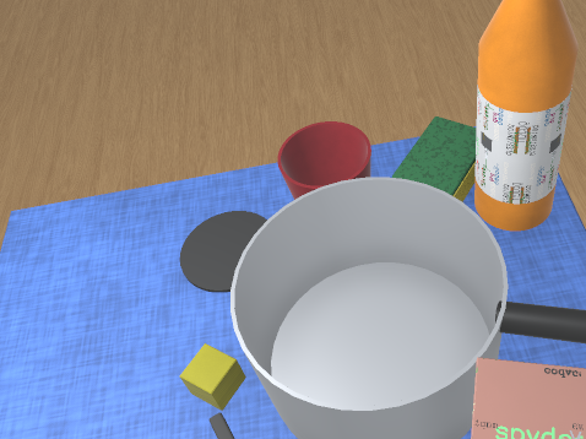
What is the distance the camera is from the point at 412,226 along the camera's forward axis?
56.9 centimetres

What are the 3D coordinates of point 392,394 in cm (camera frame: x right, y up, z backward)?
(8.1, -14.1, -53.6)

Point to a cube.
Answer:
(213, 377)

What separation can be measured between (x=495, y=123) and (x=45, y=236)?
0.478 meters

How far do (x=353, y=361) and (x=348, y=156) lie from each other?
19.1 cm

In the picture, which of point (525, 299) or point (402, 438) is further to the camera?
point (525, 299)

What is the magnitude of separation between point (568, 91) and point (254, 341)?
1.037 ft

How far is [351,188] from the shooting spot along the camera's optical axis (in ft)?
1.795

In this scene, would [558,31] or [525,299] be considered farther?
[525,299]

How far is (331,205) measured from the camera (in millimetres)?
558

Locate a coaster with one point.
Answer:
[217, 249]

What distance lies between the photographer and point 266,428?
54.4cm

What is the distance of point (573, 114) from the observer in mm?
1653

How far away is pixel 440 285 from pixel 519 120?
165 mm

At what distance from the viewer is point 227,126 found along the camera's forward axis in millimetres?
1865

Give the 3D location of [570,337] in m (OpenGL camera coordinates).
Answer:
(0.181, -0.077, -0.419)

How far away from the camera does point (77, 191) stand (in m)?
1.805

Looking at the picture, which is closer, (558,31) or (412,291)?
(558,31)

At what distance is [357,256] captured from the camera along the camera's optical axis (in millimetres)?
614
